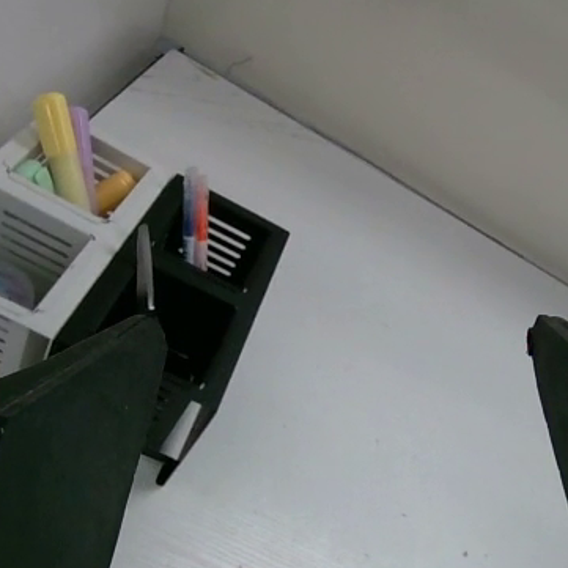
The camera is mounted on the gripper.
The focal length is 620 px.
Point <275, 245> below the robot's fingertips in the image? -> no
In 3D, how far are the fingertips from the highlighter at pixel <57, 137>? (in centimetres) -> 38.1cm
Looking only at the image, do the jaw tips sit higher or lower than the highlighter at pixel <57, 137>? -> lower
